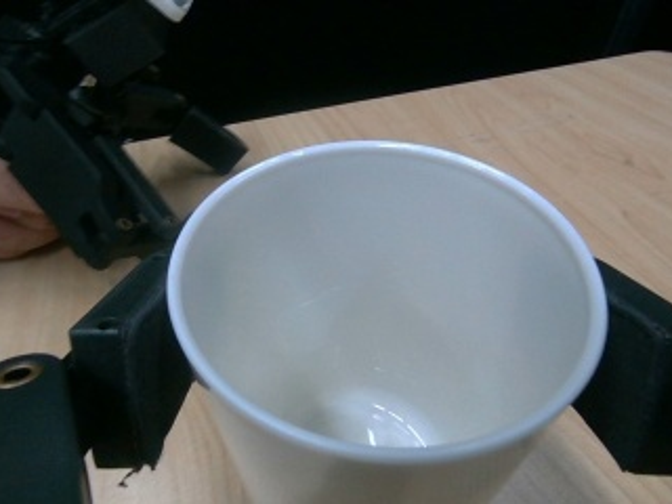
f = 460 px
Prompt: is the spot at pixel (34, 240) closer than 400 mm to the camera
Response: yes

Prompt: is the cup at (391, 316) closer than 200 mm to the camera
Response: yes

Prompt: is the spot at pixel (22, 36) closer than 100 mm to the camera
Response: no

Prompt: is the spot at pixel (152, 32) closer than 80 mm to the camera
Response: no

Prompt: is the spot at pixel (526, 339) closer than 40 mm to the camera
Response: no

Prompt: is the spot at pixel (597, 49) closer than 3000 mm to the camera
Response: yes

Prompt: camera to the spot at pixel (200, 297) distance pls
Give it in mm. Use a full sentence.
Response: The camera is separated from the spot at pixel (200, 297) by 77 mm.

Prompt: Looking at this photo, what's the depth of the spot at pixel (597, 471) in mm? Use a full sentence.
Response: Measured from the camera, the spot at pixel (597, 471) is 155 mm away.

